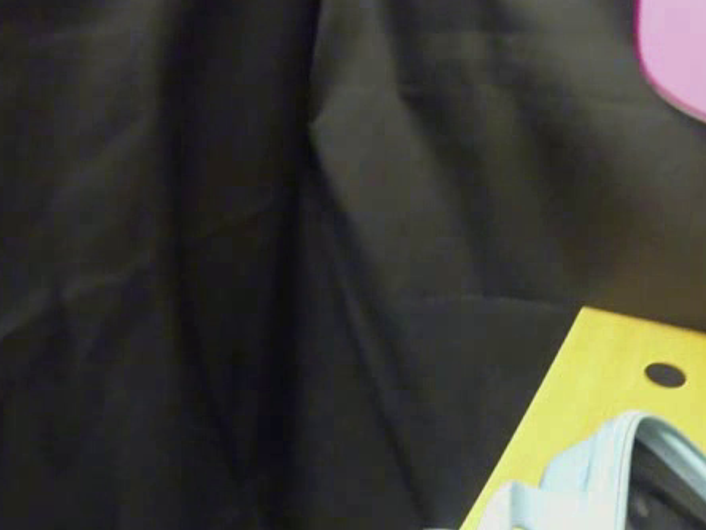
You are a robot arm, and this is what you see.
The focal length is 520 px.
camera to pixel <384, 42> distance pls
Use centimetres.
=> I'd estimate 63.2 centimetres.
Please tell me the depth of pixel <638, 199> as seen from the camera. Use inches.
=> Estimated at 21.9 inches.
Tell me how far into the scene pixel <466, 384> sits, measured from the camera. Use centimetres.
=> 77.5 centimetres, roughly.
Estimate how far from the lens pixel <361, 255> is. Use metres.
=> I'd say 0.736 metres.
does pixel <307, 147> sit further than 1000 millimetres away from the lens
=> No
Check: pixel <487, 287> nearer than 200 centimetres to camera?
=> Yes
